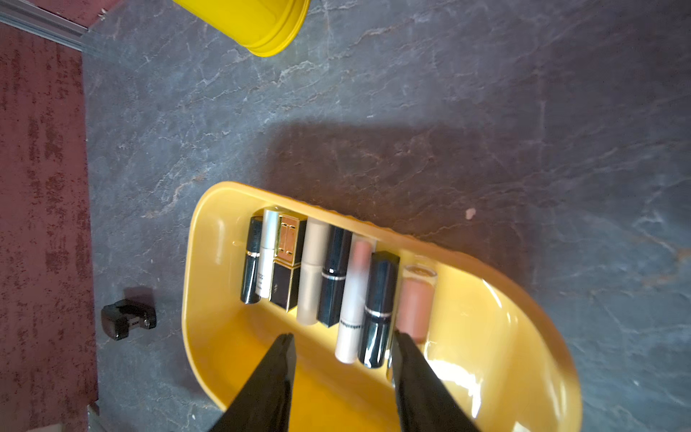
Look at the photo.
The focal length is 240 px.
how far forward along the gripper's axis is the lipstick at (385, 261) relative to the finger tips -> Around 7.2 centimetres
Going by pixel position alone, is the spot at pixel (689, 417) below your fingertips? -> Yes
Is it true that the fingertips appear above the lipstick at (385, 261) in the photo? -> No
